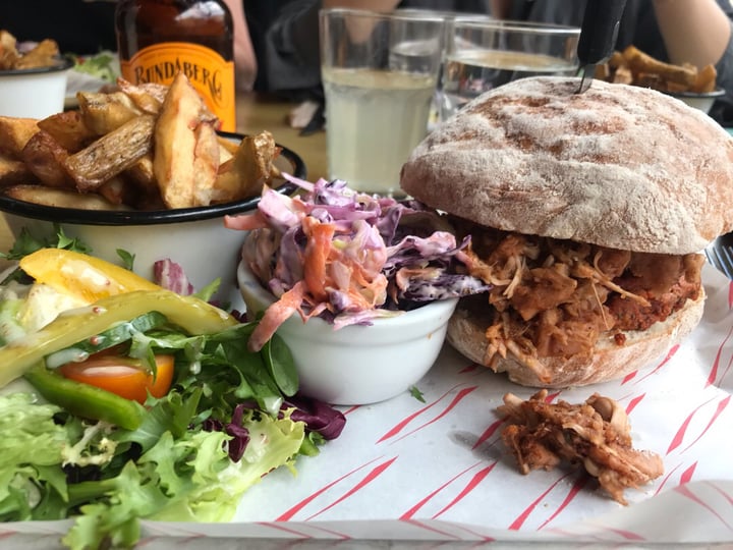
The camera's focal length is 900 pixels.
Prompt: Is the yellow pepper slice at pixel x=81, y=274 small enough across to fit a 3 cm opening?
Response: yes

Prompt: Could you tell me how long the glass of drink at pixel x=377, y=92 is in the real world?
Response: approx. 10.9 cm

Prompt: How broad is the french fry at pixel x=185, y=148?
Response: approx. 2.6 cm

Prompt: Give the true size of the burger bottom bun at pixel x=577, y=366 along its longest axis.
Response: approx. 9.6 cm

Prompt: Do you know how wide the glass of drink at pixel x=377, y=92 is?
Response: approx. 6.7 cm

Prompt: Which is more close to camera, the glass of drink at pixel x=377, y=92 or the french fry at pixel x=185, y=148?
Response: the french fry

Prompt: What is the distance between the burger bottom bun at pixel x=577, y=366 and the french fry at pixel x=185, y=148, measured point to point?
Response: approx. 18.1 cm

